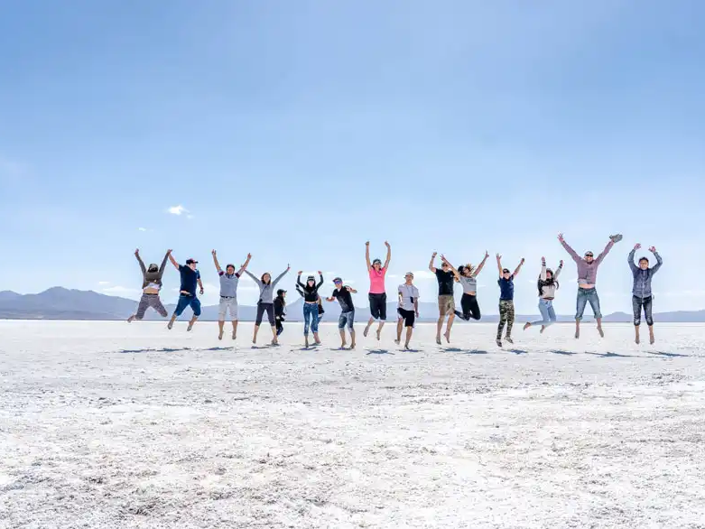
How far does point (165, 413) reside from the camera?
17.5ft

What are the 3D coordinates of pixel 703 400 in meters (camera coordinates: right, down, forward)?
(3.90, 1.51, 5.81)

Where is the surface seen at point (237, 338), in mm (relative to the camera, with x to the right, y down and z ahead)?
(-3637, 2384, 17144)

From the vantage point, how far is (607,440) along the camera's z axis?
13.9 feet

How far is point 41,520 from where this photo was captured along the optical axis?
2933 millimetres

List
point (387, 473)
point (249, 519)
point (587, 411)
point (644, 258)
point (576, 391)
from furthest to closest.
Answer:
point (644, 258)
point (576, 391)
point (587, 411)
point (387, 473)
point (249, 519)

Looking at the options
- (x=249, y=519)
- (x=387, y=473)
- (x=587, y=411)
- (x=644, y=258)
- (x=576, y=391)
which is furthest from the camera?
(x=644, y=258)

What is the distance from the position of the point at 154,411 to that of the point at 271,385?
201 cm

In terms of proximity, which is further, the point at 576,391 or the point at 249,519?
the point at 576,391

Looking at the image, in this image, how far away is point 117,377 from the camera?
7.85 meters

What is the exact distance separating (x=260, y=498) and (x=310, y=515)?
37 centimetres

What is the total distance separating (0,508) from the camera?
308 centimetres

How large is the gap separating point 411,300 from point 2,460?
1078cm

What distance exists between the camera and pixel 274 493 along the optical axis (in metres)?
3.24

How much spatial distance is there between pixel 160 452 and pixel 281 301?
11.4 meters

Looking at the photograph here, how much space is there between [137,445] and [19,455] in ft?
2.61

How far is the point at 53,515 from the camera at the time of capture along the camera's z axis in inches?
118

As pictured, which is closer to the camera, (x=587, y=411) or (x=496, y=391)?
(x=587, y=411)

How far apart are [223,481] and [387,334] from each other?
690 inches

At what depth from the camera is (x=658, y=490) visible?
314 centimetres

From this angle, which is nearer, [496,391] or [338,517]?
[338,517]

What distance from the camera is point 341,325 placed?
1366 centimetres

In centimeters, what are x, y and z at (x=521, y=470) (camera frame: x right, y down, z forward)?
(113, 139, 355)
